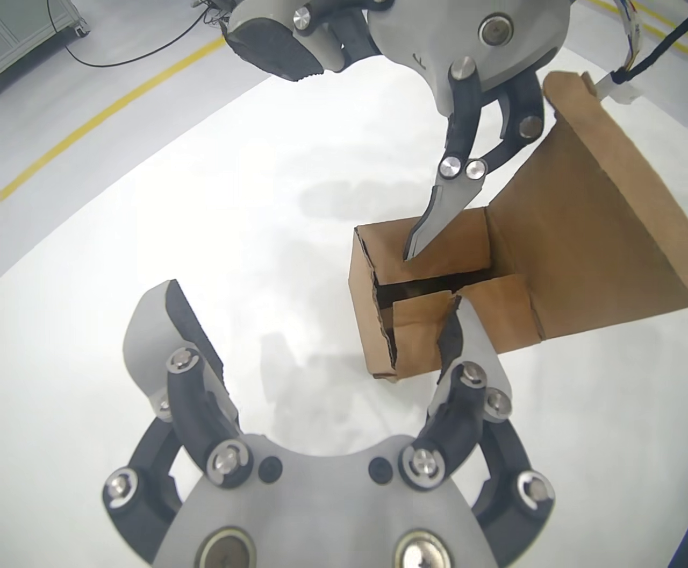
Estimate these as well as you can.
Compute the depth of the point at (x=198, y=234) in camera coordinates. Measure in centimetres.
23.7
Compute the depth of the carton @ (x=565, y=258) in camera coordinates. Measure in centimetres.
10.6
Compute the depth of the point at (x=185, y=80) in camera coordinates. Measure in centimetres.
133.0
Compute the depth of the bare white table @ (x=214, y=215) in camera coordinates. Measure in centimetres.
24.3
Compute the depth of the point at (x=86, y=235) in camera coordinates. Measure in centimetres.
24.1
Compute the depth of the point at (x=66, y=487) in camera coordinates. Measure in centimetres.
17.1
